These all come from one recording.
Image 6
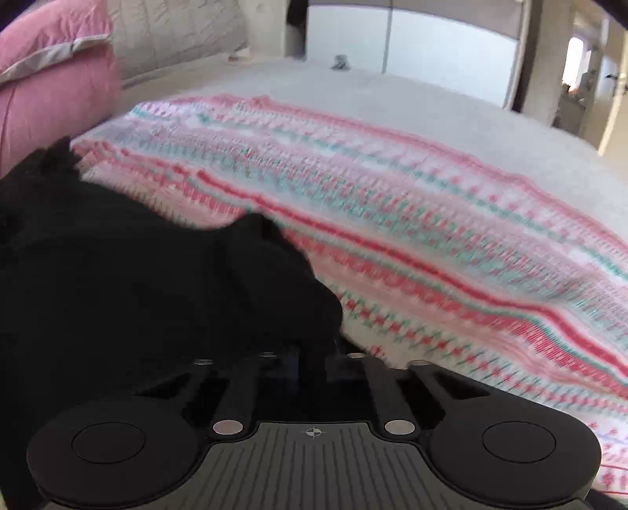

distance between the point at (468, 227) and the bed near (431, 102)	62.9 centimeters
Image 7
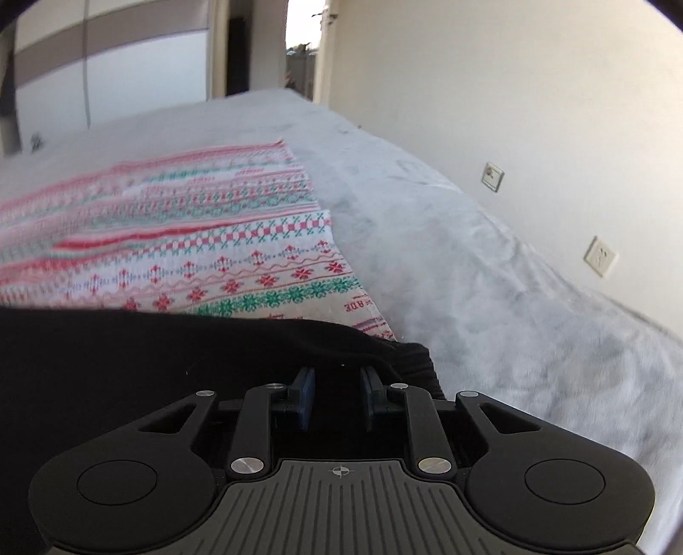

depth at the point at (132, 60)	127.3 centimeters
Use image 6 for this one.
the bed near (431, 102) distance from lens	67.6 centimeters
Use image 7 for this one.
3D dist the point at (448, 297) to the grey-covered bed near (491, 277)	4.7 centimeters
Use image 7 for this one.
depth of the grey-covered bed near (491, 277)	24.0 centimeters
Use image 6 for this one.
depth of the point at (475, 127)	54.0 centimeters
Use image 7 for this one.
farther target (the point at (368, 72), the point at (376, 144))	the point at (368, 72)
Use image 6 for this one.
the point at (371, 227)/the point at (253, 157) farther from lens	the point at (253, 157)
